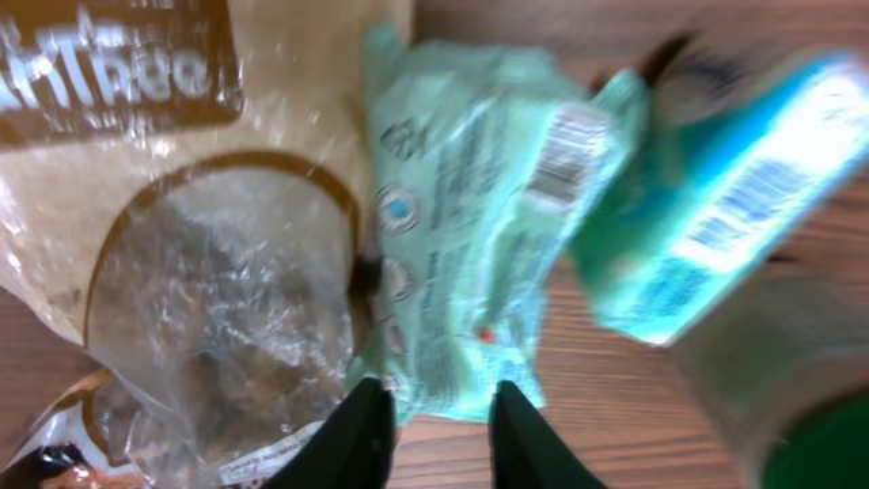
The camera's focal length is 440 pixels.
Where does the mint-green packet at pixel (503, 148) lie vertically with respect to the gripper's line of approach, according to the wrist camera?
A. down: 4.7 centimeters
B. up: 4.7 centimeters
B. up: 4.7 centimeters

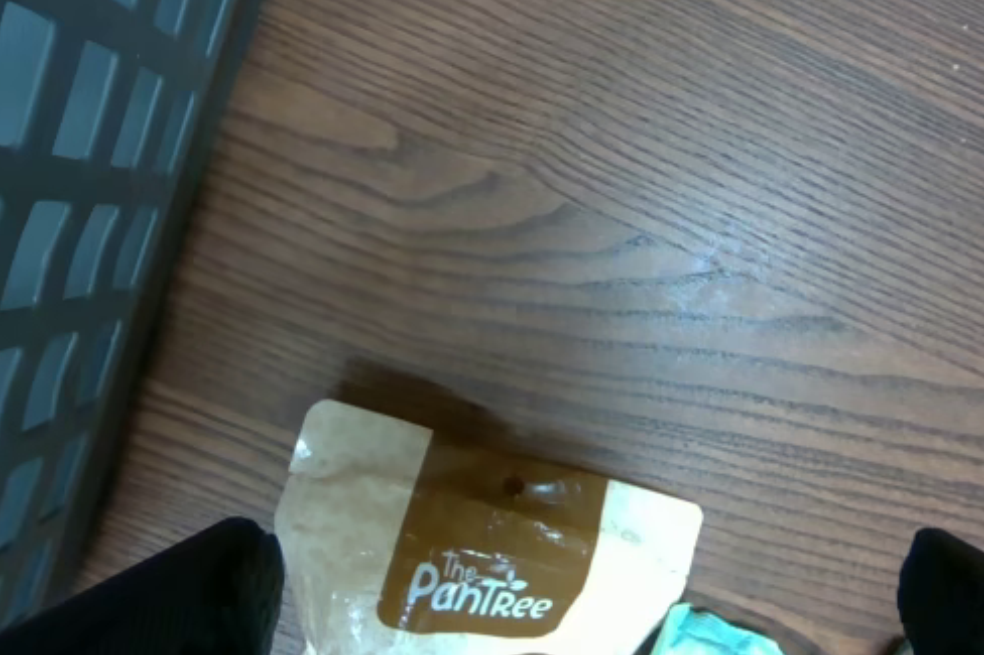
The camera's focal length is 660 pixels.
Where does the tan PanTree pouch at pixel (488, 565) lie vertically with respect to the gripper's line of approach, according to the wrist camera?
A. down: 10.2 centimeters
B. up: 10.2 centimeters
A. down: 10.2 centimeters

